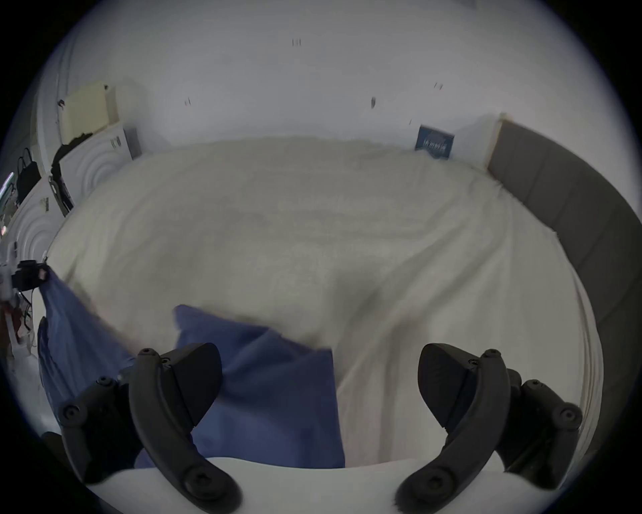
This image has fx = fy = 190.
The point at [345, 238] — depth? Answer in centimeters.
Around 24.6 centimeters
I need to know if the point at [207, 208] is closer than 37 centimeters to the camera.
Yes
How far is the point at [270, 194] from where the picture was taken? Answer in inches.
Around 12.5 inches
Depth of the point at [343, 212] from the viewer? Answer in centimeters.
Around 28.4 centimeters
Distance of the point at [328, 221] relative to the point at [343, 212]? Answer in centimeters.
Around 3.3 centimeters
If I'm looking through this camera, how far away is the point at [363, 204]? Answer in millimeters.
Around 301 millimeters
